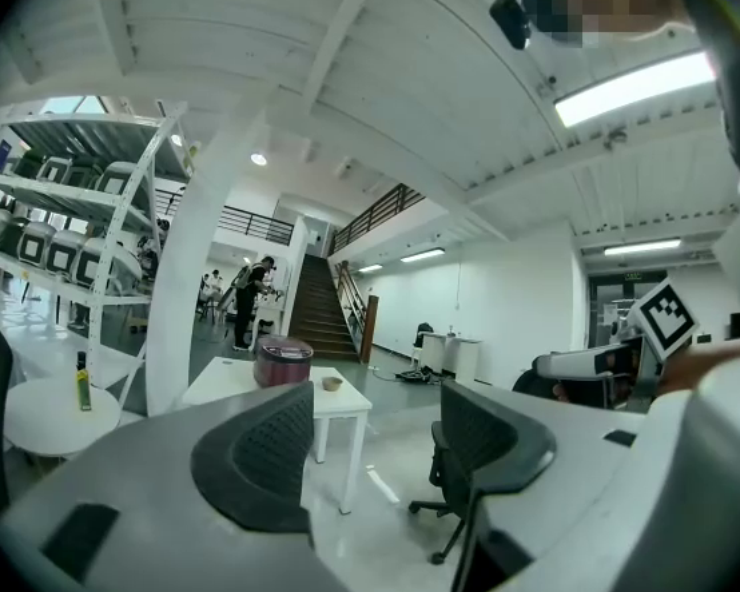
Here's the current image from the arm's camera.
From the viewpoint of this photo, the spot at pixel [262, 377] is 2.5ft away.
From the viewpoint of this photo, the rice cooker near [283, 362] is 2.5ft away.
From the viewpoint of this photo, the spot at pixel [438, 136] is 5.0ft away.
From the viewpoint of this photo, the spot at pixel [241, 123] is 3.4ft away.
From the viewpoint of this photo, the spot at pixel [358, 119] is 4.8ft away.
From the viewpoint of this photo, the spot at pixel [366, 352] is 12.2ft away.
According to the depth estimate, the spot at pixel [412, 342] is 14.5ft from the camera.
